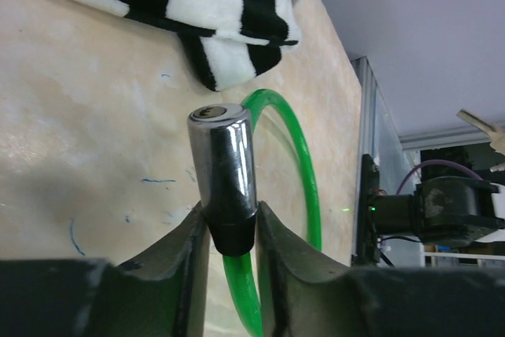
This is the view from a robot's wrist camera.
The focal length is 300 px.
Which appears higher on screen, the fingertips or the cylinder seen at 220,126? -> the cylinder seen at 220,126
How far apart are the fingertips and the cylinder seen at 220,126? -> around 2.5 in
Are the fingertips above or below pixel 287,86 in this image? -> below
